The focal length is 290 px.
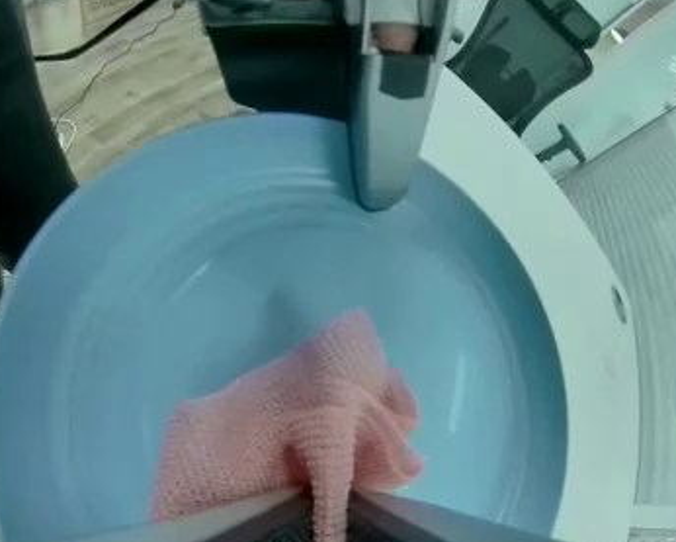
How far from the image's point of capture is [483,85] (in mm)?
1145

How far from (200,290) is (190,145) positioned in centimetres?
5.5

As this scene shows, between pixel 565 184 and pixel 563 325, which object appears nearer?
pixel 563 325

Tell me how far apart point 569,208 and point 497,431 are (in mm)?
422

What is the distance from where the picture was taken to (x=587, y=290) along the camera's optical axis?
0.310m

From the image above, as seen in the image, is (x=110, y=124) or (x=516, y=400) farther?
(x=110, y=124)

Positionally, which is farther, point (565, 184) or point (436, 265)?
point (565, 184)

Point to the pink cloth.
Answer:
(290, 421)

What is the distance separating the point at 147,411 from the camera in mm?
92

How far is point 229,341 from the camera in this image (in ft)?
0.379

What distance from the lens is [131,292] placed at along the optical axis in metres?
0.097

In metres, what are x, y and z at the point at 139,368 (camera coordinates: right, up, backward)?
(-0.076, -0.035, -0.095)

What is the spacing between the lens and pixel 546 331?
0.156 metres

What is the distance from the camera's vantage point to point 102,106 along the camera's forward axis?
95.3 cm

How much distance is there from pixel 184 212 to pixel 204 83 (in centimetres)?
148.4

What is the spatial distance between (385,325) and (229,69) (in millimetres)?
145

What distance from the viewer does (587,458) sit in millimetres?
188

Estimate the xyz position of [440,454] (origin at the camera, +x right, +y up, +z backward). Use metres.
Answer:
(0.053, -0.090, -0.125)
